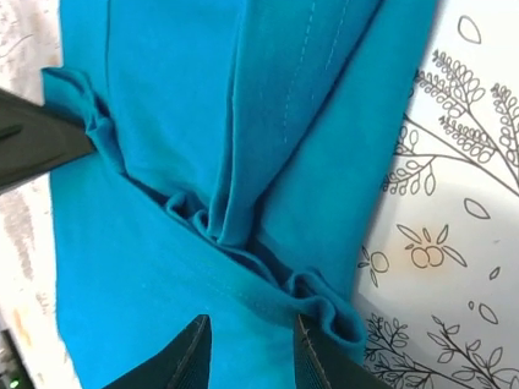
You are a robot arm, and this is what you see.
> Is the teal cloth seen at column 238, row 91 at a distance of less than 1 inch from the tips of the gripper fingers? True or false?
False
